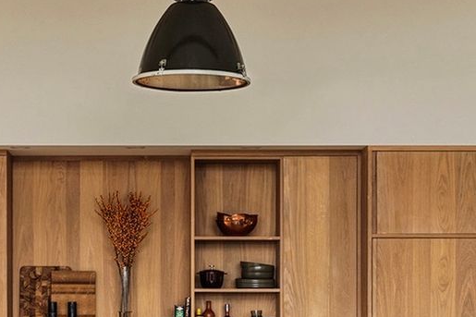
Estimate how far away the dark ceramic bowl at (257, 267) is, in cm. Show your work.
Endpoints: (240, 266), (275, 268)
True size ~ 19.7 cm
Size in pixels = sqrt((275 - 240)**2 + (268 - 266)**2) = 35 px
Focal length ~ 1040 px
Depth = focal length * true size / size in pixels = 1040 * 19.7 / 35 = 585.4 cm
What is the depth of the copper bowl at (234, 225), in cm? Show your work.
Endpoints: (215, 224), (257, 225)
True size ~ 23.2 cm
Size in pixels = sqrt((257 - 215)**2 + (225 - 224)**2) = 42 px
Depth = focal length * true size / size in pixels = 1040 * 23.2 / 42 = 574.5 cm
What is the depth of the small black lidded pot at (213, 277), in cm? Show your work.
Endpoints: (197, 274), (225, 274)
True size ~ 15.7 cm
Size in pixels = 225 - 197 = 28 px
Depth = focal length * true size / size in pixels = 1040 * 15.7 / 28 = 583.1 cm
